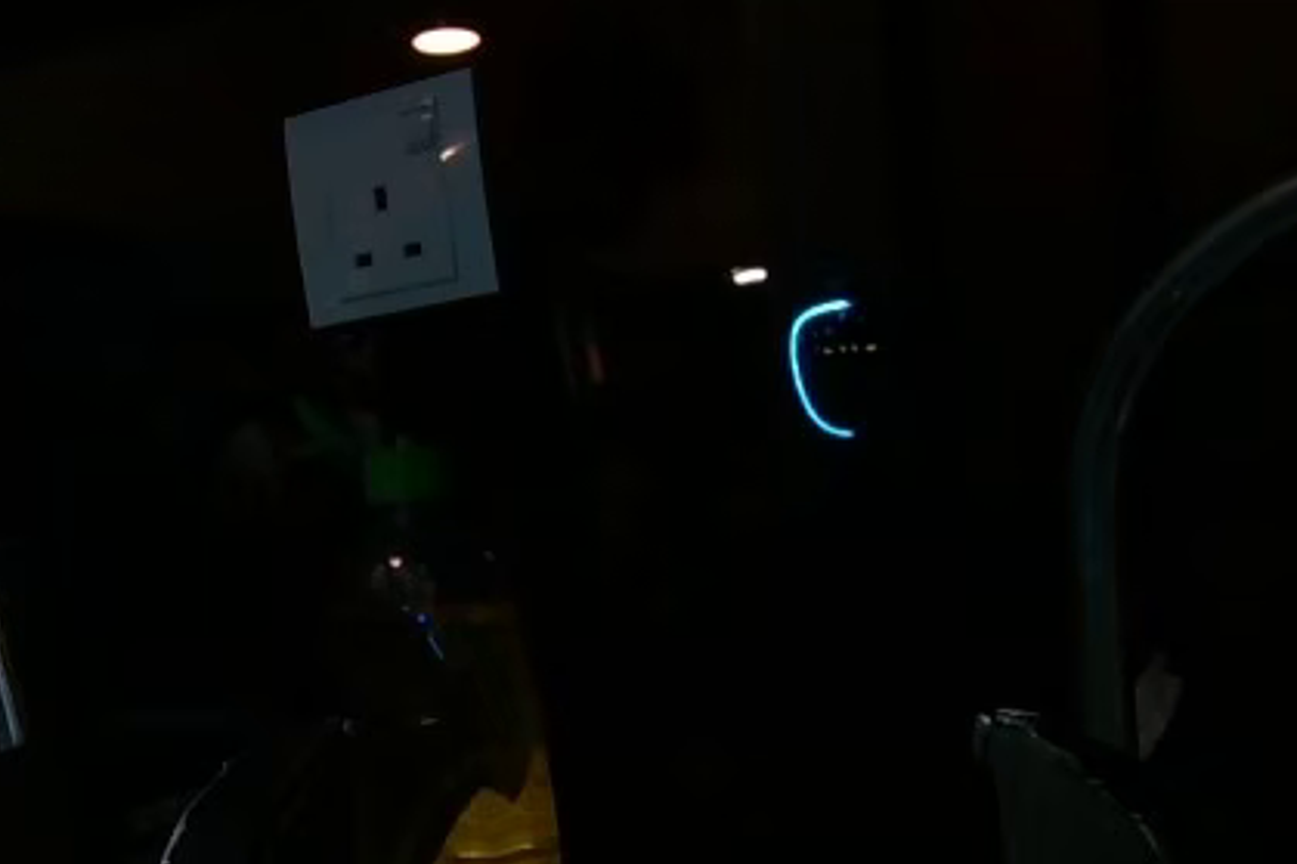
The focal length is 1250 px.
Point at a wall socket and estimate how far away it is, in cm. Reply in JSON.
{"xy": [388, 187], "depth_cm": 46.4}
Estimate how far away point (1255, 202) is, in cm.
29.3
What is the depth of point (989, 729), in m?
0.108
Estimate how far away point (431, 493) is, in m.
0.413
